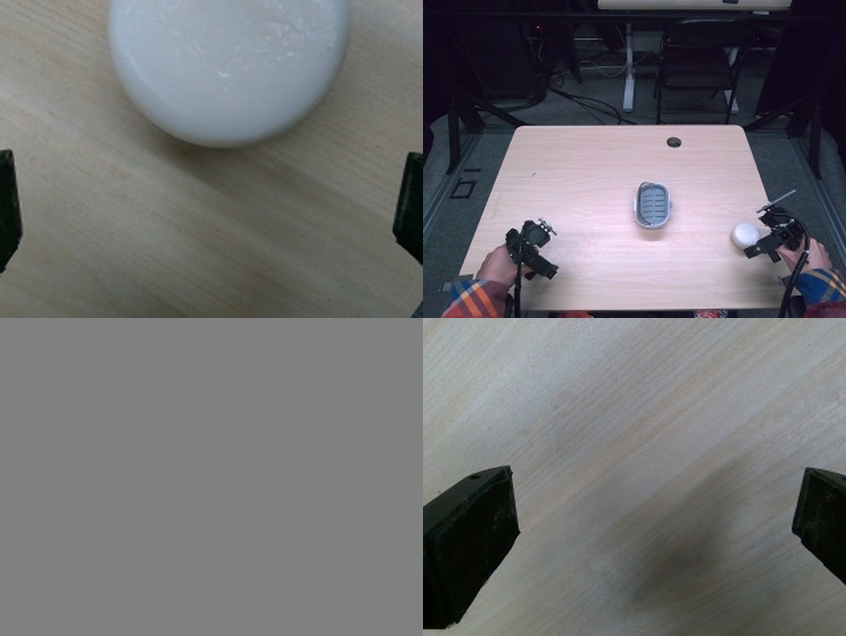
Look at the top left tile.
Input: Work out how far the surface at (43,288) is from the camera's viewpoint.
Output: 0.151 m
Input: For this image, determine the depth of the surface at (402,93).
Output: 0.135 m
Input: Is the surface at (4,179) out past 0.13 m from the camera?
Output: No
